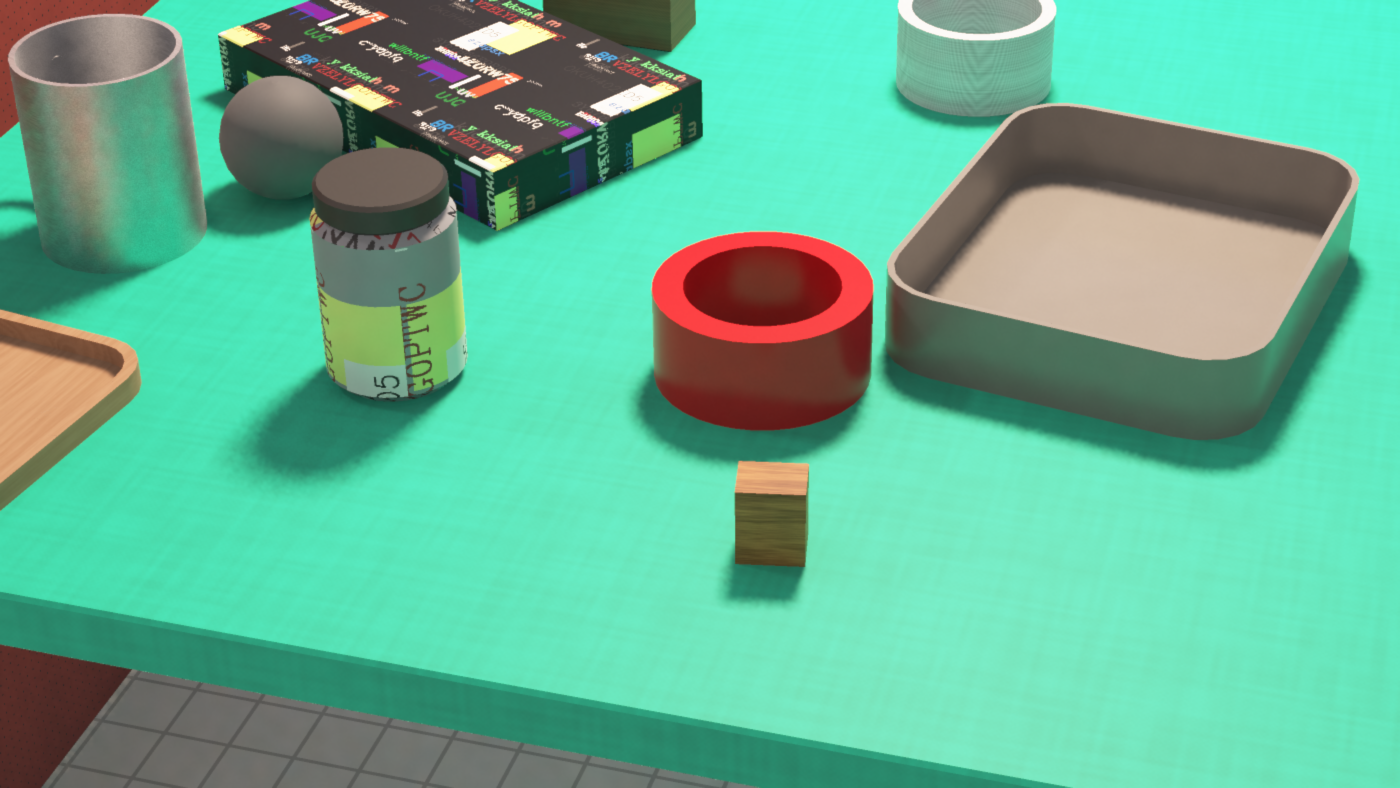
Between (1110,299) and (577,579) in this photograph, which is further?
(1110,299)

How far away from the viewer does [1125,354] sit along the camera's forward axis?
45.55 inches

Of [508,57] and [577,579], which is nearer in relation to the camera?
[577,579]

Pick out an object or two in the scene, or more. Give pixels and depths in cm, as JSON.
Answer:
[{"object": "block", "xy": [771, 513], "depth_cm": 107.4}, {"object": "tray", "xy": [1123, 269], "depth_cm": 129.3}]

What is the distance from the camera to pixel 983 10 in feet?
4.931

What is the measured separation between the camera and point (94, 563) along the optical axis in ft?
3.600

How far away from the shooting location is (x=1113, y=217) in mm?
1340

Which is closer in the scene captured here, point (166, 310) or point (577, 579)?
point (577, 579)

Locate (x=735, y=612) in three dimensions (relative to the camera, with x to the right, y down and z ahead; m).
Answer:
(0.015, 0.092, 1.061)

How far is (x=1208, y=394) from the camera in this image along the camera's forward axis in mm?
1152

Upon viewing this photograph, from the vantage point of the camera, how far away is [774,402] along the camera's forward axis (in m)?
1.169

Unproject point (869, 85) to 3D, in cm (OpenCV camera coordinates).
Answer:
(10.0, -18.2, 148.6)

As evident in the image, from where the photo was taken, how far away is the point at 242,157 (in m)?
1.340

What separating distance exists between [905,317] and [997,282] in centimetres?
9.6

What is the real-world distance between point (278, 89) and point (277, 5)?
271 millimetres

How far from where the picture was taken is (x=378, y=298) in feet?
3.825

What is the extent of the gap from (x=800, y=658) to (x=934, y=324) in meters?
0.226

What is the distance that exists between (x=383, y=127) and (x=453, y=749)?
33.28 inches
